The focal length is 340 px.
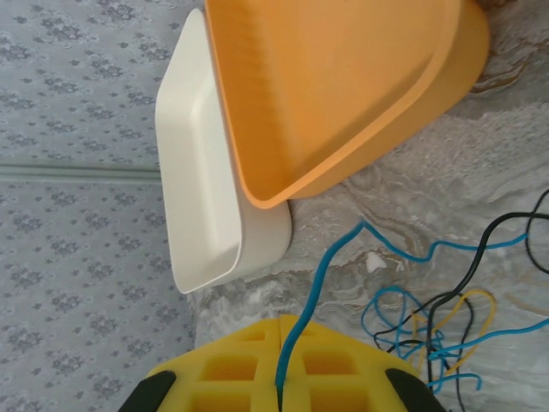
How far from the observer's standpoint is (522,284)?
0.666ft

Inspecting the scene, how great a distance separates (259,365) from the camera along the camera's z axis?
67 mm

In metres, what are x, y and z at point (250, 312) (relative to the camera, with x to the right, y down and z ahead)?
(-0.037, 0.154, 0.489)

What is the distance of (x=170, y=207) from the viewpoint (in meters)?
0.570

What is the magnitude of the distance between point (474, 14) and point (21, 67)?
0.617m

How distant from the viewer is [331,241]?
1.128 ft

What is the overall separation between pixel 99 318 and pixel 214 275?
335 millimetres

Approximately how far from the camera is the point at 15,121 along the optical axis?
0.613 m

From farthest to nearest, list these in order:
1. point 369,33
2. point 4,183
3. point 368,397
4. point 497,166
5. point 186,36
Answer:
point 4,183 > point 186,36 > point 369,33 > point 497,166 > point 368,397

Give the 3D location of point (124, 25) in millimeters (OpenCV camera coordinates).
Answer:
(-225, -271, 496)

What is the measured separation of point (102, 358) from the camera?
0.656 m

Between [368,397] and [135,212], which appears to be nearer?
[368,397]

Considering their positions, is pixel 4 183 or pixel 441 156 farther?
pixel 4 183

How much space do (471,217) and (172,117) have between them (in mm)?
543

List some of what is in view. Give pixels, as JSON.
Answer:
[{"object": "blue cable", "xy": [319, 270]}]

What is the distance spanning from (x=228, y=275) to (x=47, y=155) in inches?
22.93

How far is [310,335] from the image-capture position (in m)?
0.079

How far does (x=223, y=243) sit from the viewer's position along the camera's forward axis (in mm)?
559
